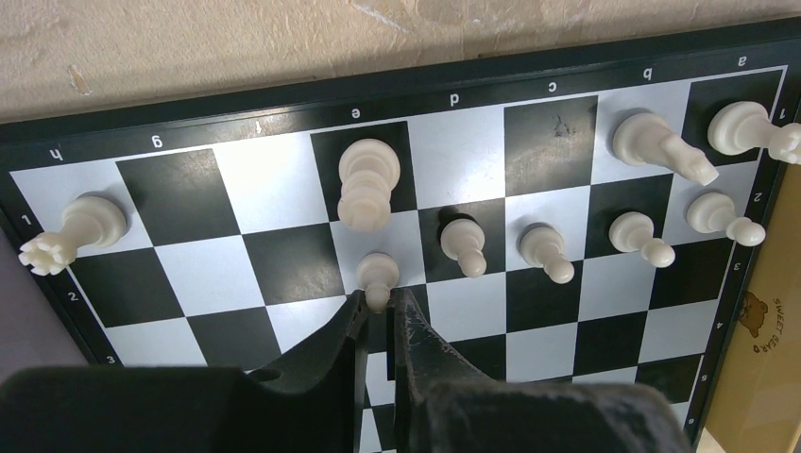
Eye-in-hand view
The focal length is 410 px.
For the fingertips to be even with the white pawn at column 632, row 238, the arm must advance 0.016 m.
Along where the gripper points, the separation between its tips and the board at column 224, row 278 is 0.007 m.
With respect to the gripper tips, the lateral displacement of the white pawn at column 632, row 238 is 0.090 m right.
The side-to-side move that centers the gripper on the board is 0.060 m left.
